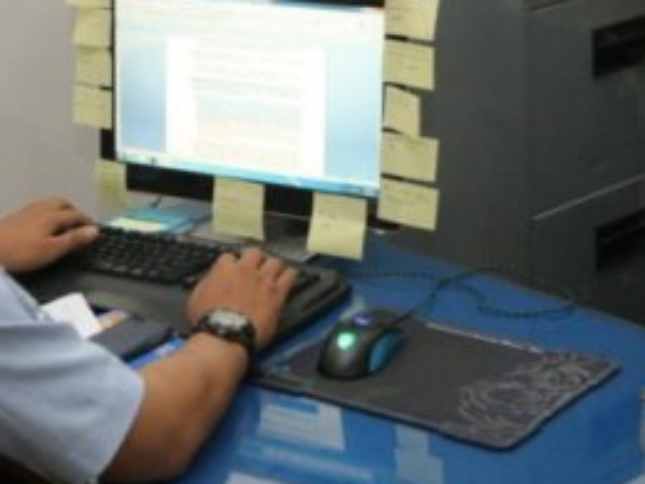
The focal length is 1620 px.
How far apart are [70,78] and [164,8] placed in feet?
2.60

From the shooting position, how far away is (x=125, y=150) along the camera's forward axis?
2.24 metres

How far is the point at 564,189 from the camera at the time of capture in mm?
2582

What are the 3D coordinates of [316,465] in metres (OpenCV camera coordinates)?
(-0.01, 0.22, 1.61)

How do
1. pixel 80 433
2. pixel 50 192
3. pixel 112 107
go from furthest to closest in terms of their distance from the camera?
pixel 50 192, pixel 112 107, pixel 80 433

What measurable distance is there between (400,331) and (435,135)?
0.81 metres

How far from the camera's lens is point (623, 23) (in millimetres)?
2575

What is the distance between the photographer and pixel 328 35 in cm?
203

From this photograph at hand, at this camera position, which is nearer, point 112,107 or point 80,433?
point 80,433

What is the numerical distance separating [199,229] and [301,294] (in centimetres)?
33

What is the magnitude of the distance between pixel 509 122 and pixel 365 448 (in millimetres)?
987

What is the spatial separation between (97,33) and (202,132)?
0.66 ft

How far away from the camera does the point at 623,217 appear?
8.90 feet

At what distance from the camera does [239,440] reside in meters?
1.67

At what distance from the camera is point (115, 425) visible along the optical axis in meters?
1.51

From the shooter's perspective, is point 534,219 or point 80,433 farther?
point 534,219

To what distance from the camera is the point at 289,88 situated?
207 centimetres

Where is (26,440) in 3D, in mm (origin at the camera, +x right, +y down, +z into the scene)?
(-269, 180, 1481)

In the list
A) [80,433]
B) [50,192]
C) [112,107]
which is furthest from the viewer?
[50,192]

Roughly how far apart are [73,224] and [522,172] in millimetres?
733

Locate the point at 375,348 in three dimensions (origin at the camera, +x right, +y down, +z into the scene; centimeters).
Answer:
(6, 12, 179)

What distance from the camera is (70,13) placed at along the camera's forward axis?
2.85 m
